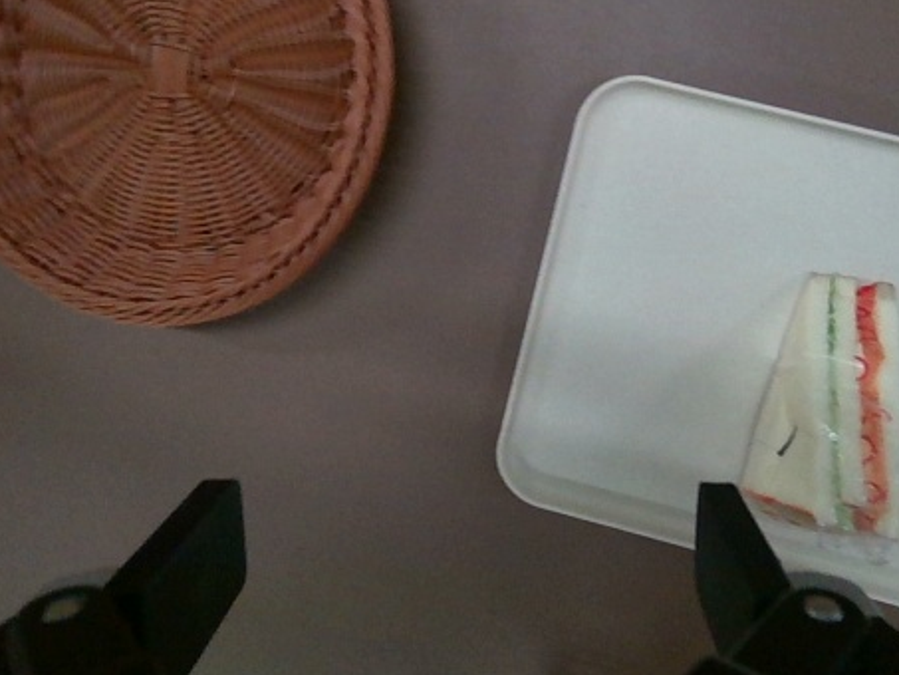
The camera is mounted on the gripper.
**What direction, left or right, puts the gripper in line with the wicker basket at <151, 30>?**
Left.

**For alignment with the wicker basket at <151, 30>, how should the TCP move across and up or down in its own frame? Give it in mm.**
Left: 216 millimeters and up: 130 millimeters.

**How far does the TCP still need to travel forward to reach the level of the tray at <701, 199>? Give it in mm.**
~294 millimeters.

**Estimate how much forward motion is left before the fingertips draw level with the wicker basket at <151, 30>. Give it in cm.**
~32.6 centimeters.

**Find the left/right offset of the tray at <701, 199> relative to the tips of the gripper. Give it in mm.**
Right: 112 millimeters.

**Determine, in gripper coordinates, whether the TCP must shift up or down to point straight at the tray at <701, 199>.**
Up.

